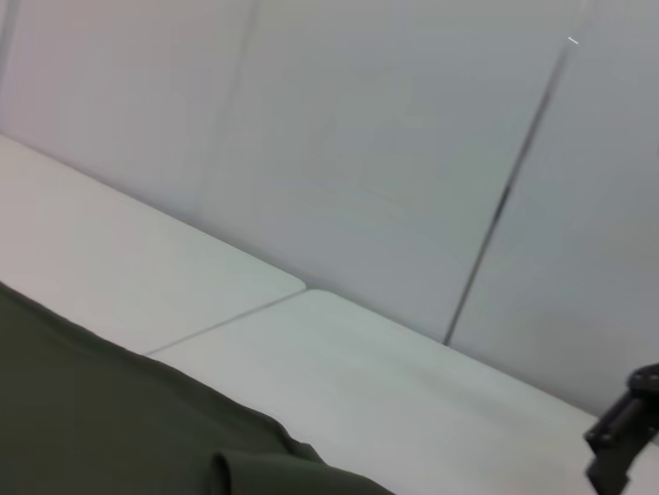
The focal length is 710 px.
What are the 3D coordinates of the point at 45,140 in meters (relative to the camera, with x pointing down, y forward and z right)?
(-0.160, 1.073, -0.423)

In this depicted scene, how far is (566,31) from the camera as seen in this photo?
772 mm

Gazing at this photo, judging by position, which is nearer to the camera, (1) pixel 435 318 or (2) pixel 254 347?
(2) pixel 254 347

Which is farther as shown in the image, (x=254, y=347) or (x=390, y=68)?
(x=390, y=68)

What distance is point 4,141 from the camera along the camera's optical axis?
106.9 cm

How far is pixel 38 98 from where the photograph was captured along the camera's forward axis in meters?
1.06

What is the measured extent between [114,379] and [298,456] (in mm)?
158

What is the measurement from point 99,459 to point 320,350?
0.30 m

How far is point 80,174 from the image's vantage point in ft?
3.41

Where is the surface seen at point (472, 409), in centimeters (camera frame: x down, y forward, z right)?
(16.2, 71.8, 14.3)

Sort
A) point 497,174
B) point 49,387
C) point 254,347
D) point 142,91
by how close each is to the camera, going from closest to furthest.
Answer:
1. point 49,387
2. point 254,347
3. point 497,174
4. point 142,91

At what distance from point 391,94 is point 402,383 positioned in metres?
0.35

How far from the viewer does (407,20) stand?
83.7 centimetres

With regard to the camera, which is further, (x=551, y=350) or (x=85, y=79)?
(x=85, y=79)

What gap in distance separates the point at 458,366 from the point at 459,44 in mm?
367

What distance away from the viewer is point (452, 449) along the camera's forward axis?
628 millimetres

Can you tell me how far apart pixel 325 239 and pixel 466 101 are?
24.5 cm

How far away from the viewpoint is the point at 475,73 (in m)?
0.82

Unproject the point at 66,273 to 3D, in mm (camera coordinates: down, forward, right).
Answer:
(26, 724, -264)

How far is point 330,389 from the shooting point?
26.16 inches

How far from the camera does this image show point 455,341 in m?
0.87

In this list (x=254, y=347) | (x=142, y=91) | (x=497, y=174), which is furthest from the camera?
(x=142, y=91)

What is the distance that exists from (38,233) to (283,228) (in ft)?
0.98
